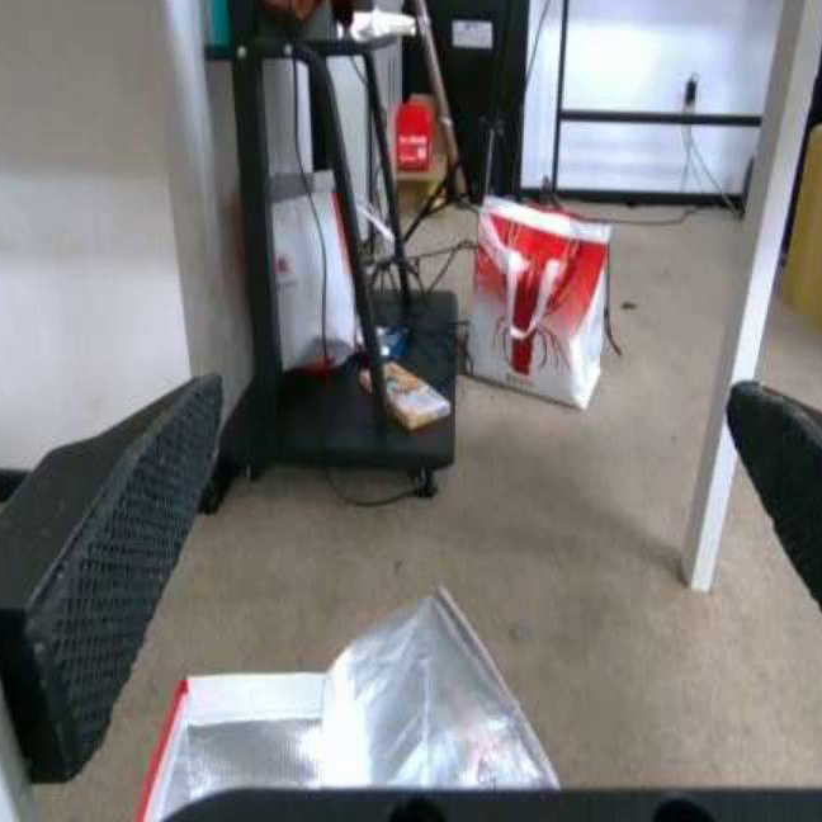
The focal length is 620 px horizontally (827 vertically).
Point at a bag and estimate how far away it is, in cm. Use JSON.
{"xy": [542, 259], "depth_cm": 127.9}
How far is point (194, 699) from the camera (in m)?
0.40
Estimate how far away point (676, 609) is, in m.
0.87
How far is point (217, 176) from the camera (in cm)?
103.0
